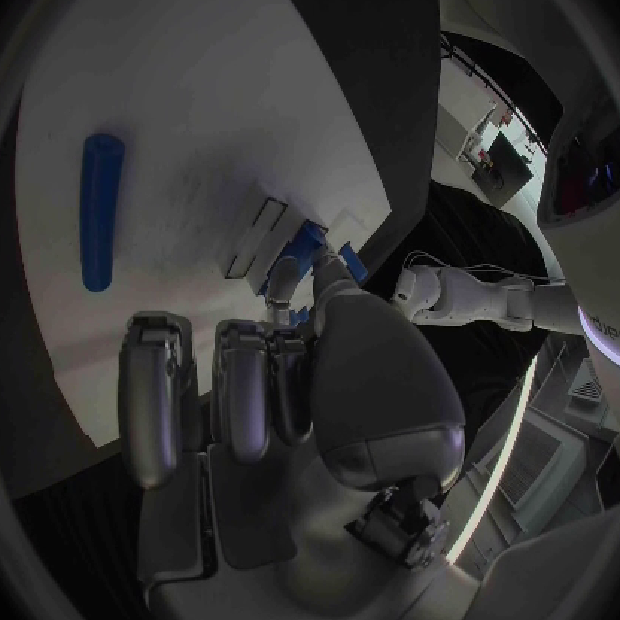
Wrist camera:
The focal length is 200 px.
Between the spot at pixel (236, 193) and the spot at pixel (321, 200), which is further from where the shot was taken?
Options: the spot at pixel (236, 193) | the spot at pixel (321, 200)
the spot at pixel (321, 200)
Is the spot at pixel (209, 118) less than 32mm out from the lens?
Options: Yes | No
No
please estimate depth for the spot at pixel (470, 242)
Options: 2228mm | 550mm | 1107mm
1107mm
